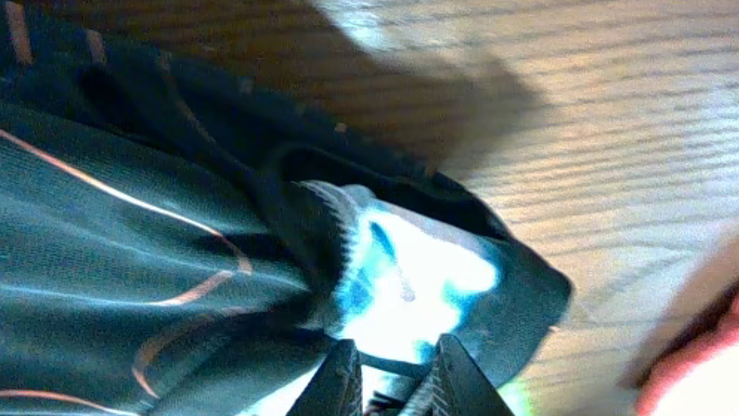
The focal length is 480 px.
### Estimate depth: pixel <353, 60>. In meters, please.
Close to 0.106 meters.

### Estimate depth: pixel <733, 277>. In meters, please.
Close to 0.200 meters.

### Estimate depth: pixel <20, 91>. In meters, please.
Close to 0.093 meters.

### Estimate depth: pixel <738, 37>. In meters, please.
Close to 0.116 meters.

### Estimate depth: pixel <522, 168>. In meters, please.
Close to 0.136 meters.

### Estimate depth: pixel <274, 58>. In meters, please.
Close to 0.104 meters.

